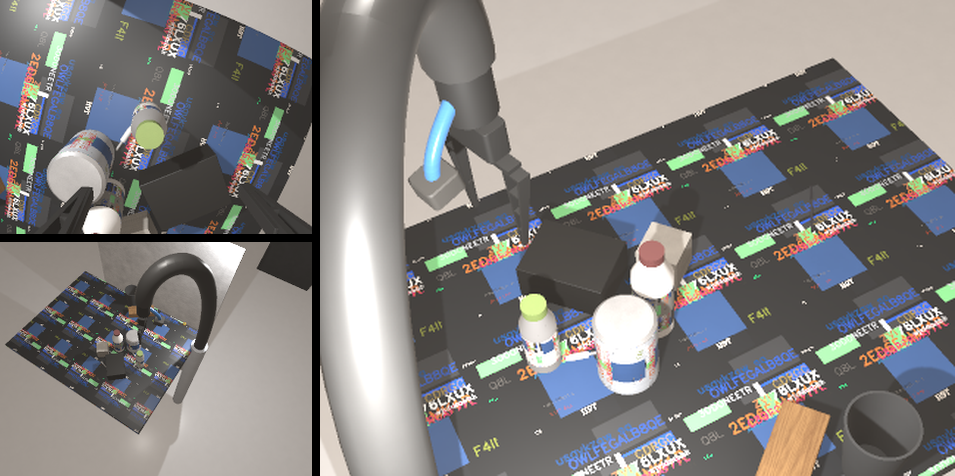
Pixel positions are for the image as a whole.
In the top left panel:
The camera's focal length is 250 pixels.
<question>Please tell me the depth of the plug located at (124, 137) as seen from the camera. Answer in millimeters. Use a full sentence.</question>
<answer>The plug located at (124, 137) appears at a camera distance of 372mm.</answer>
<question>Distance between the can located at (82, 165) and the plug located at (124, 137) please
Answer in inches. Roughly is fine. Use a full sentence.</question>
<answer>Measured point to point, the can located at (82, 165) and the plug located at (124, 137) are 4in apart.</answer>
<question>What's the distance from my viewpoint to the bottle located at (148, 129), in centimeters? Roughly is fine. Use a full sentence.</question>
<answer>Seen from the camera, the bottle located at (148, 129) lies at a depth of 26cm.</answer>
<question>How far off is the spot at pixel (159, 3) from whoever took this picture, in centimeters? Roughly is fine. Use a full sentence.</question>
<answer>The spot at pixel (159, 3) is at a depth of 34cm.</answer>
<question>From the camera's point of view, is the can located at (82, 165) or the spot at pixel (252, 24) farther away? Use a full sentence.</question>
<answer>Between the spot at pixel (252, 24) and the can located at (82, 165), the more distant from the lens is the spot at pixel (252, 24).</answer>
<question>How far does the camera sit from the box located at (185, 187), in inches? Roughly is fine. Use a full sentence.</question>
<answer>The box located at (185, 187) lies at roughly 14in from the camera.</answer>
